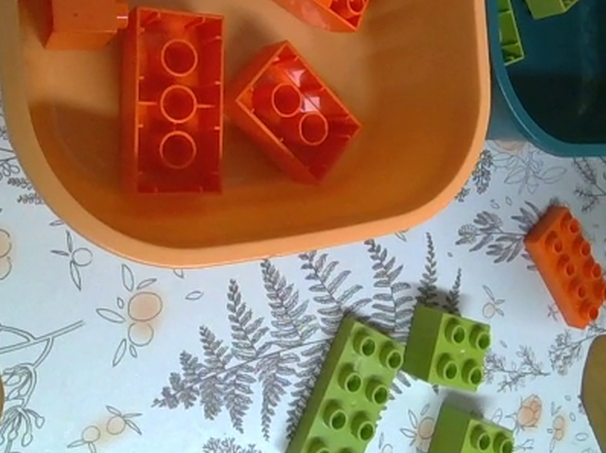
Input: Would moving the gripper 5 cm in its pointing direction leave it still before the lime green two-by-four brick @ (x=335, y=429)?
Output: yes
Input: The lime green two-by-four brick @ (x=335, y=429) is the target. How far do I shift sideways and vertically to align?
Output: right by 2.0 cm, down by 13.9 cm
